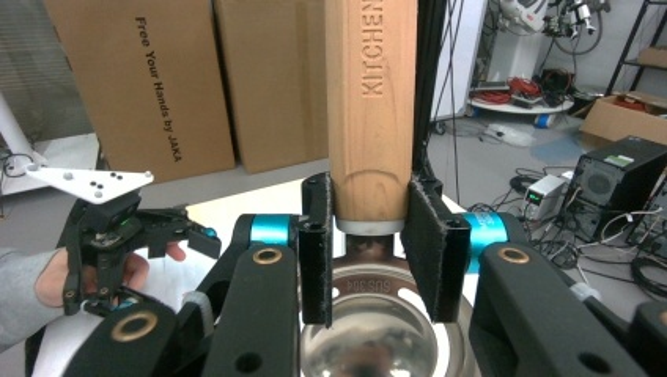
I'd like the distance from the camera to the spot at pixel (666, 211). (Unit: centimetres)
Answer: ~130.1 cm.
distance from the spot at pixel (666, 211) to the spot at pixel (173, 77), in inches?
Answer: ~86.8 in.
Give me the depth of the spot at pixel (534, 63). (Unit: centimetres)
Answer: ~270.7 cm.
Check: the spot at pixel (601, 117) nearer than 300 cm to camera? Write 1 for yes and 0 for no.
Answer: 1
